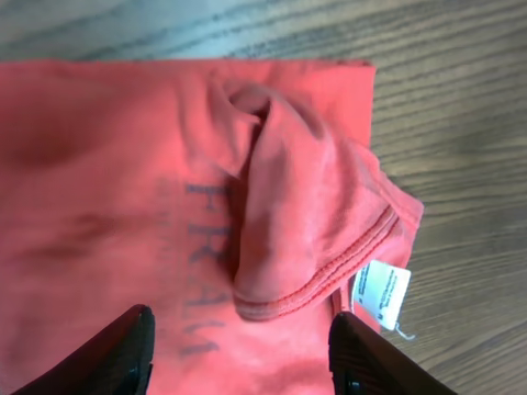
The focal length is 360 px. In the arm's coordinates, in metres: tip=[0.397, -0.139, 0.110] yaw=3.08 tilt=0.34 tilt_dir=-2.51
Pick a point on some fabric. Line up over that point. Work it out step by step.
Fabric: pixel (176, 188)
Spot straight below the gripper: (192, 215)
Error right in the image ≈ -0.008 m
Error up in the image ≈ 0.016 m
Image right, in the arm's axes = (cos(yaw), sin(yaw)) = (cos(3.08), sin(3.08)) = (-0.998, 0.062)
Image up, in the arm's axes = (-sin(yaw), cos(yaw)) = (-0.062, -0.998)
Move = error right × image right + error up × image up = -0.008 × (-0.998, 0.062) + 0.016 × (-0.062, -0.998) = (0.007, -0.016) m
Target = tip + move = (0.397, -0.139) + (0.007, -0.016) = (0.404, -0.155) m
Length of the move = √(0.007² + (-0.016)²) = 0.017 m
Lined up before moving (within 0.02 m)? 0.017 < 0.02, so yes
